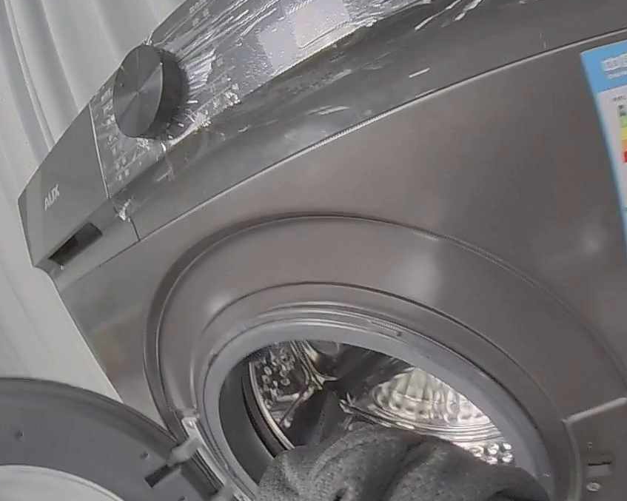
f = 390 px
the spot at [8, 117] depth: 1168 mm
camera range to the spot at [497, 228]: 178 mm
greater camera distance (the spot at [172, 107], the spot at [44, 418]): the spot at [44, 418]
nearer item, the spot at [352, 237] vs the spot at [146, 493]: the spot at [352, 237]
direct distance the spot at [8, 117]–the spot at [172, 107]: 1443 mm
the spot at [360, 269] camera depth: 230 mm
